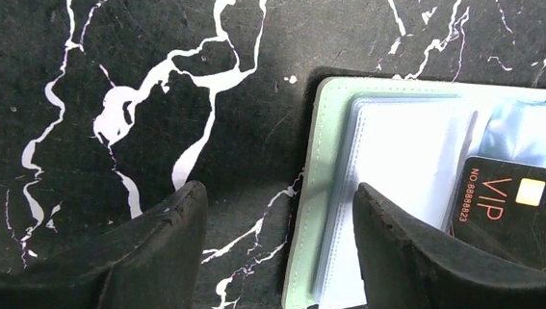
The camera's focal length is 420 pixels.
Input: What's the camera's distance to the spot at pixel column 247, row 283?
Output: 7.0 inches
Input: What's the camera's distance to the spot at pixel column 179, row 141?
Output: 5.5 inches
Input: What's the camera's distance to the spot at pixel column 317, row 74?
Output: 5.5 inches
